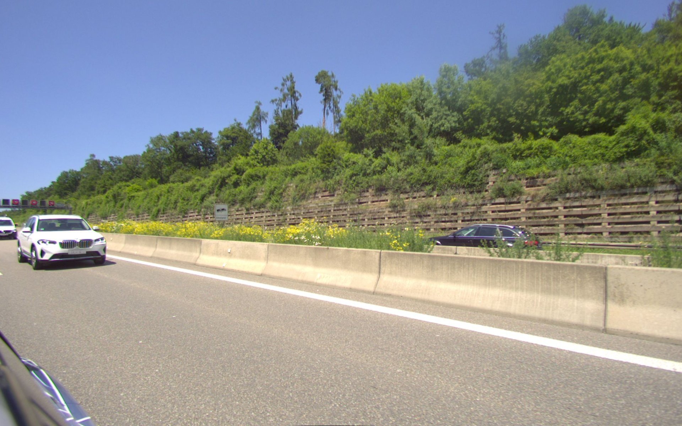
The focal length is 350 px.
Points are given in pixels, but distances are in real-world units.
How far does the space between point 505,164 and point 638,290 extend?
25.9m

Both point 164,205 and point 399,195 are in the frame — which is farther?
point 164,205

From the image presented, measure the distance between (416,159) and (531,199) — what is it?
34.3 ft

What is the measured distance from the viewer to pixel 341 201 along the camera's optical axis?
38.2 m

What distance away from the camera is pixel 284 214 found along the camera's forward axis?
44.2m

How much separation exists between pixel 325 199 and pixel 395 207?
9.67 metres

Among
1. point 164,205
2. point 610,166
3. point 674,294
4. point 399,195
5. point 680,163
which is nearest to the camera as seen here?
point 674,294

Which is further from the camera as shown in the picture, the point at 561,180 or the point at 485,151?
the point at 485,151

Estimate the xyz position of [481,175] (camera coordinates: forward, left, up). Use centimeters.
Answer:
(2856, -1178, 283)

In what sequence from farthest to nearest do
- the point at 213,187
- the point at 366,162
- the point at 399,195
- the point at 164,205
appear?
the point at 164,205
the point at 213,187
the point at 366,162
the point at 399,195

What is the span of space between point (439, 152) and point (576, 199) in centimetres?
1153

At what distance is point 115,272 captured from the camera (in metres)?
9.99

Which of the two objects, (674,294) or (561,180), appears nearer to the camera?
(674,294)

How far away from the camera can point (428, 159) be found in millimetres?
32485

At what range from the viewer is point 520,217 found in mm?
26309

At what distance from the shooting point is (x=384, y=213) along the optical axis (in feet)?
112

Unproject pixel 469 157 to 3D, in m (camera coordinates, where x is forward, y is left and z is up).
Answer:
(29.46, -11.14, 4.39)

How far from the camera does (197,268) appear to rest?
10.7 metres

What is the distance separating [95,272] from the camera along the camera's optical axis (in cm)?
1018

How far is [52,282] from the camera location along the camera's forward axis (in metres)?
8.53

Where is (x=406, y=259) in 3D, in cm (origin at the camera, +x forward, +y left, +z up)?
(642, -127, -84)

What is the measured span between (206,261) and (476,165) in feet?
80.6

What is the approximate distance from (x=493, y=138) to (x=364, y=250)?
31556 mm
